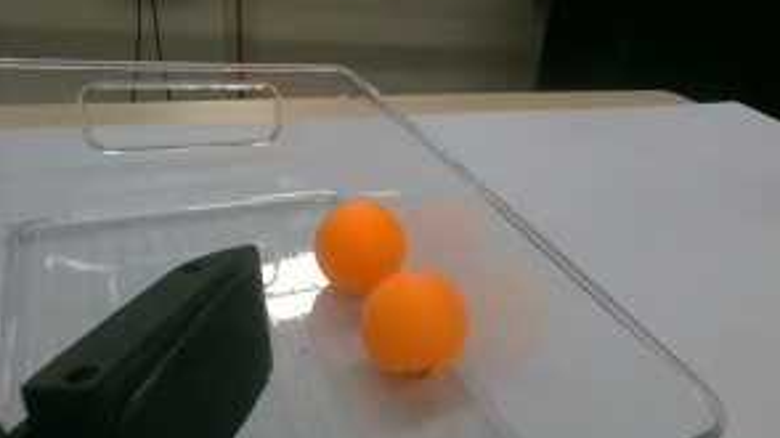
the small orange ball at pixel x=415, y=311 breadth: 3.8 cm.
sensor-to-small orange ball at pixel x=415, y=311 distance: 20.7 cm.
